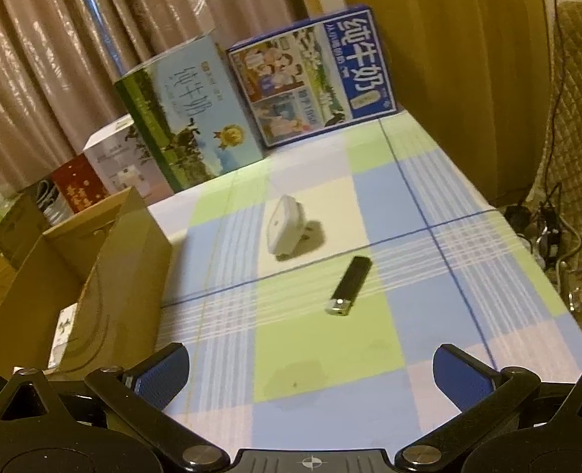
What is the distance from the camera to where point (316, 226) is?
1.669 ft

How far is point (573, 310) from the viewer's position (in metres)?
0.44

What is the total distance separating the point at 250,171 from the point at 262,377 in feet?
1.47

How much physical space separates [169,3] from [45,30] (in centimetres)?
60.4

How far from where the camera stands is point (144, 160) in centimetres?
70.4

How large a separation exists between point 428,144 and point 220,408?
49.7cm

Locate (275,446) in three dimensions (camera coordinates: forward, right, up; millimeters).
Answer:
(289, -15, -181)

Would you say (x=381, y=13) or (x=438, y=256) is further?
(x=381, y=13)

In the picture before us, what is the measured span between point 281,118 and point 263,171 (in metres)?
0.12

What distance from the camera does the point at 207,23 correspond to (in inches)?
51.64

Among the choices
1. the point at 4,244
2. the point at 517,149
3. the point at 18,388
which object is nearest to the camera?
the point at 18,388

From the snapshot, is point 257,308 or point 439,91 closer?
point 257,308

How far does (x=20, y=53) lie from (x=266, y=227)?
65.10 inches

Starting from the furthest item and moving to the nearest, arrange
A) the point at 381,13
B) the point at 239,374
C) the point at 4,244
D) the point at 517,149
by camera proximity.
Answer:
the point at 4,244
the point at 517,149
the point at 381,13
the point at 239,374

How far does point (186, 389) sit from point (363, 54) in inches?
24.15

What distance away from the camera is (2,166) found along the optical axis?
160.0 cm

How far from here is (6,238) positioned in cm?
108.4

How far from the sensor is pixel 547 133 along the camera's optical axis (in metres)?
0.74

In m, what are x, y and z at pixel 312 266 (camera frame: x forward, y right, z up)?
(0.454, 0.026, -0.036)

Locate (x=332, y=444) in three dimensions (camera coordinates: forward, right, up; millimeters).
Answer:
(274, 33, -170)

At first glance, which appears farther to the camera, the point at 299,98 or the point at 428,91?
the point at 428,91

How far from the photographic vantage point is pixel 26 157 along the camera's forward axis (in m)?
1.61

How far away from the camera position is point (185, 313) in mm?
468
